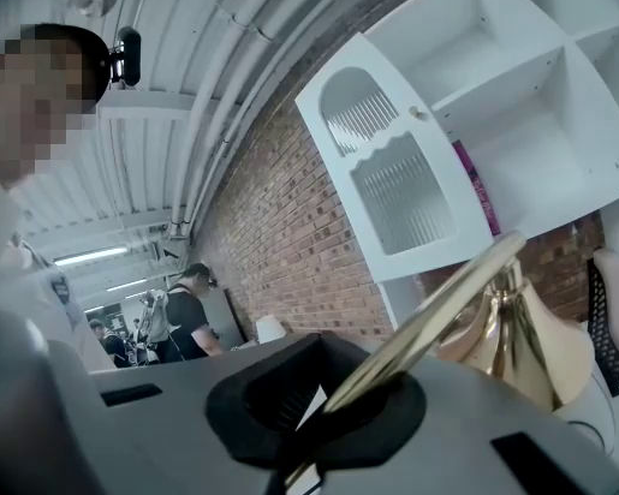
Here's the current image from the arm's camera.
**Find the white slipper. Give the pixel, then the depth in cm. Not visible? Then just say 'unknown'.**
unknown

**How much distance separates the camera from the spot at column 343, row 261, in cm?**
95.0 centimetres.

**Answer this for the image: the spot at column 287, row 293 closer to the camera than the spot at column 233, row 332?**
Yep.

